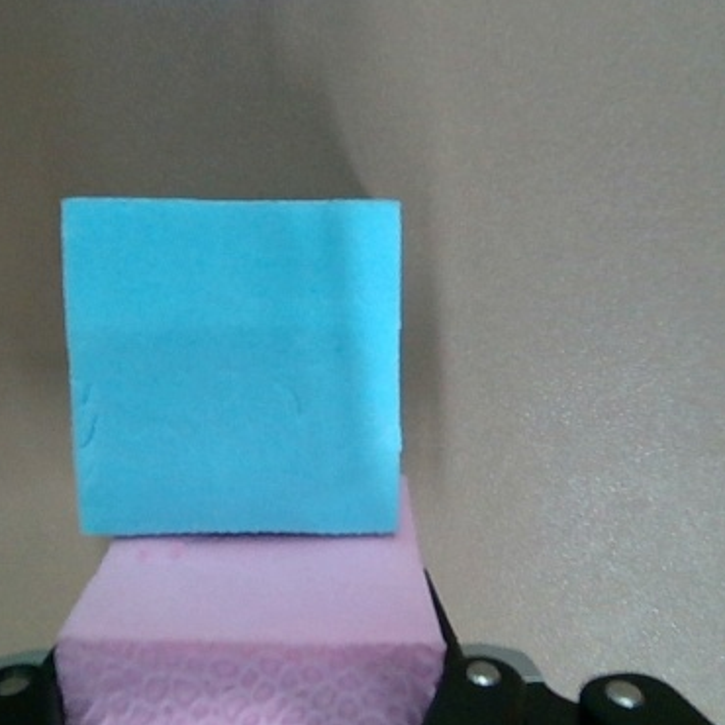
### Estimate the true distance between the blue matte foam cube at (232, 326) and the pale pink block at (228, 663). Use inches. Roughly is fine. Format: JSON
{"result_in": 2}

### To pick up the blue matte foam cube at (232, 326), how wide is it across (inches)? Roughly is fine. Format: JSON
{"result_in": 2}

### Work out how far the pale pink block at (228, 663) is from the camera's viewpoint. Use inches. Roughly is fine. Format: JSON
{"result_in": 4}

